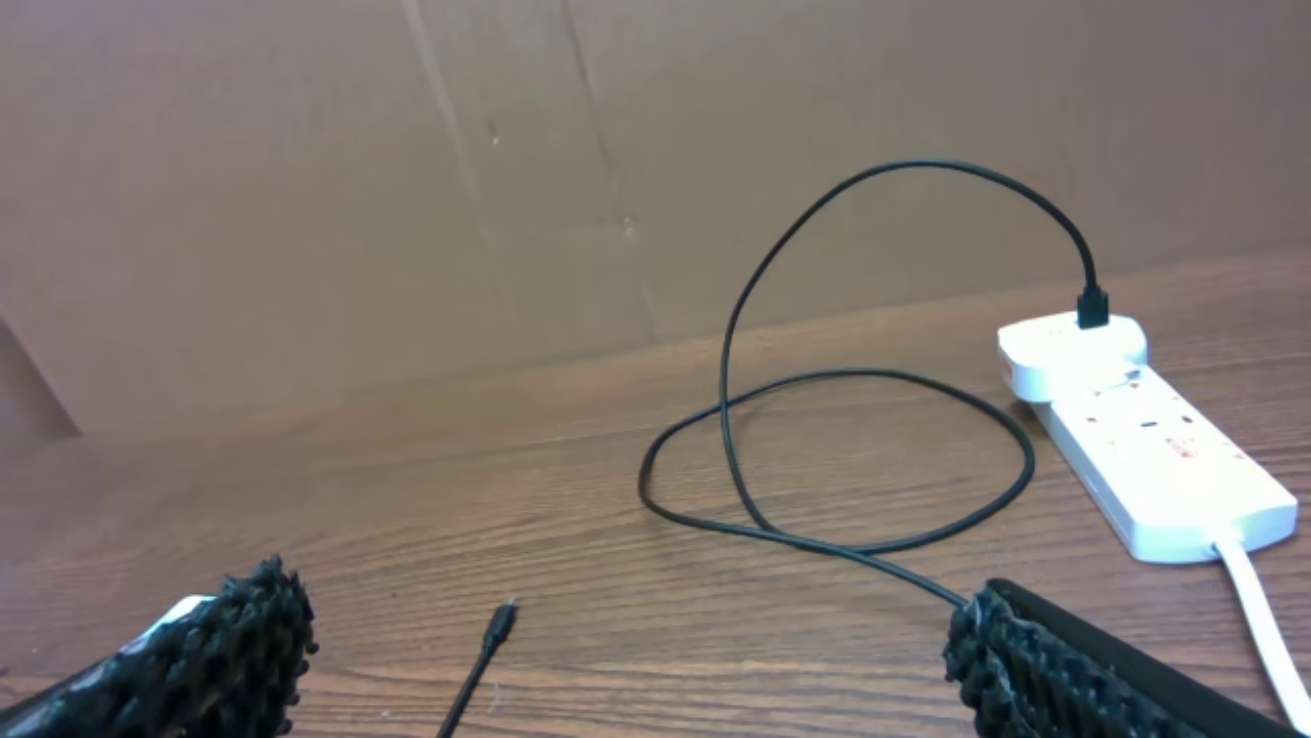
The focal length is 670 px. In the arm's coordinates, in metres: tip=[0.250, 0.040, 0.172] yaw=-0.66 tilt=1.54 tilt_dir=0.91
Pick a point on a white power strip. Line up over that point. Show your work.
White power strip: at (1195, 505)
Going straight down, the gripper lands: below the picture
Offset right in the picture: about 0.200 m
Offset up in the picture: about 0.159 m
Picture right, in the arm's axes = (cos(yaw), sin(yaw)) = (cos(-0.66), sin(-0.66)) = (0.790, -0.613)
Picture up, in the arm's axes = (-sin(yaw), cos(yaw)) = (0.613, 0.790)
Move = offset right * picture right + offset up * picture up = 0.200 * (0.790, -0.613) + 0.159 * (0.613, 0.790) = (0.255, 0.003) m
Target = tip + move = (0.250, 0.040) + (0.255, 0.003) = (0.505, 0.043) m
Distance to move = sqrt(0.255^2 + 0.003^2) = 0.255 m
Lined up before the move (within 0.02 m)? 0.255 >= 0.02, so no
